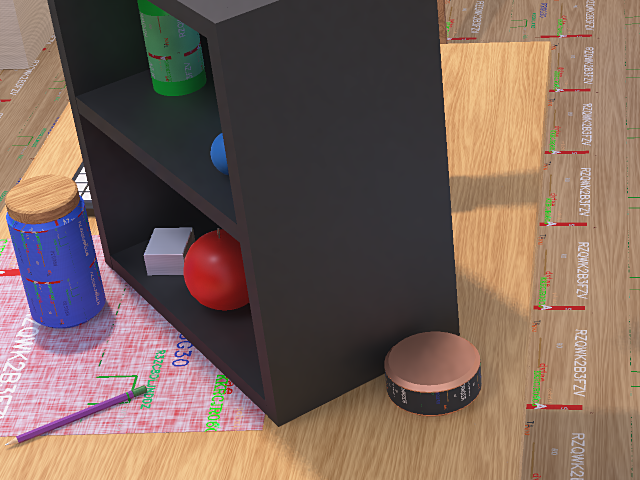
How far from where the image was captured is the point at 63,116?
186.3 centimetres

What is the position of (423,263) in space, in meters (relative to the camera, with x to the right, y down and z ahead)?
(0.092, 0.021, 1.335)

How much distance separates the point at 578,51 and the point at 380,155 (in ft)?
7.46

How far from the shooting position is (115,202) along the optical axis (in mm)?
1525

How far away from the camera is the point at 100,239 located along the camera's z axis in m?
1.55

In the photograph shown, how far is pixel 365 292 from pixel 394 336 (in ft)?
0.22

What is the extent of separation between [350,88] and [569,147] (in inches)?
76.13

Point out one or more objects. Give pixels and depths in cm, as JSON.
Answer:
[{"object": "pencil", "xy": [78, 415], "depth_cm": 135.4}, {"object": "jar", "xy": [55, 251], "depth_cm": 142.4}]

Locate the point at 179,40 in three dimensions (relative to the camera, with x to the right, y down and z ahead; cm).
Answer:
(-13.1, -18.6, 139.7)

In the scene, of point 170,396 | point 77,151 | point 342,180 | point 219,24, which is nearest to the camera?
point 219,24

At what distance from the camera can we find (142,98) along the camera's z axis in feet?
4.69

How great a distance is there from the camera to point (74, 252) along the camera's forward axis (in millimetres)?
1435

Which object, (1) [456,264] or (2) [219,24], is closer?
(2) [219,24]

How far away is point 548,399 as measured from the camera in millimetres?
2417

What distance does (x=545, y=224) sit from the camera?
2.85m

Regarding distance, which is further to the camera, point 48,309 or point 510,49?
point 510,49

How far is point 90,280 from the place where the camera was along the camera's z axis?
1464 millimetres

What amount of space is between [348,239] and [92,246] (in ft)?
1.02
